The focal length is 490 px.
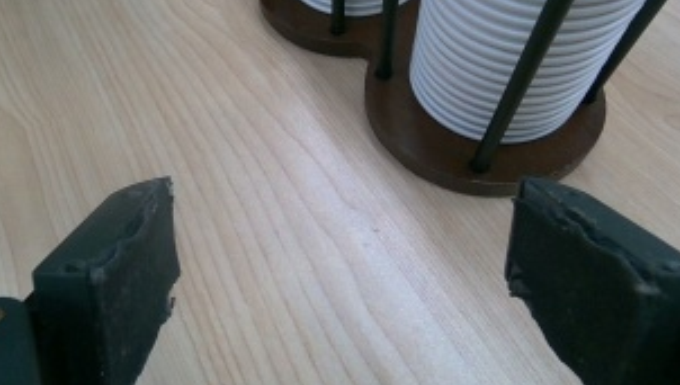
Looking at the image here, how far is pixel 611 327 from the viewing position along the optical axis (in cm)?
7.4

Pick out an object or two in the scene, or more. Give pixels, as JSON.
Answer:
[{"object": "dark wire holder", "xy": [455, 142]}]

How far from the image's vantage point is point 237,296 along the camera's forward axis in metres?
0.192

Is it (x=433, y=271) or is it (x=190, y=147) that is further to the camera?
(x=190, y=147)

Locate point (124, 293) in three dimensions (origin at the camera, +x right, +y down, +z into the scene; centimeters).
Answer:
(-3.2, 1.5, 7.1)

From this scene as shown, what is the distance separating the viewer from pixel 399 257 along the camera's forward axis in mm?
199

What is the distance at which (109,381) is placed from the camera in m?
0.067

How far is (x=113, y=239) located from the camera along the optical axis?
72 mm

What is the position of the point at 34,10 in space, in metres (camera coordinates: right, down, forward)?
(-0.185, -0.111, 0.279)

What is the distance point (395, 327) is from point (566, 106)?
0.111 m

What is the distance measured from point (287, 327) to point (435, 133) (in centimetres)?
10.3

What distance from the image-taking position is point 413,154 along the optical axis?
0.698ft

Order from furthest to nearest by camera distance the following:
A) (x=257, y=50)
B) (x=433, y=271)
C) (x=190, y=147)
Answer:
(x=257, y=50) → (x=190, y=147) → (x=433, y=271)

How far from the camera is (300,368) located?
17.8 centimetres

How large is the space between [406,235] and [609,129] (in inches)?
4.31

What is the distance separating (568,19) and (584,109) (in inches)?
2.96

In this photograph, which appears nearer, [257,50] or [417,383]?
[417,383]

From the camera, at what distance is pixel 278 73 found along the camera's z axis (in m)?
0.250
